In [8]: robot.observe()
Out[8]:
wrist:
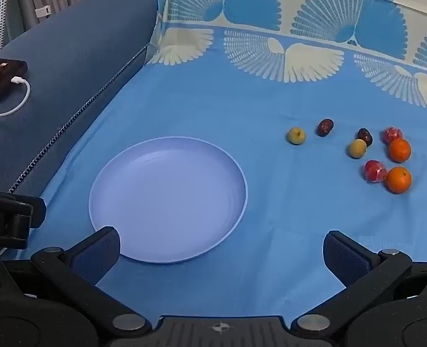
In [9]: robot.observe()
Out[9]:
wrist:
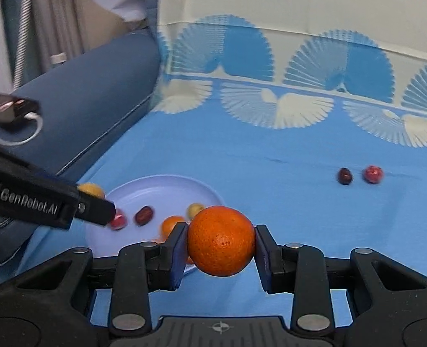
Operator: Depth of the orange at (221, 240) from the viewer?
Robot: About 13.0 centimeters from the camera.
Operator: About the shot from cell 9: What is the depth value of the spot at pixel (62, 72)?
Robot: It's roughly 58.9 centimeters from the lens.
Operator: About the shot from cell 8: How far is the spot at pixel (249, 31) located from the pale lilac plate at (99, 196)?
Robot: It comes to 51.3 centimeters.
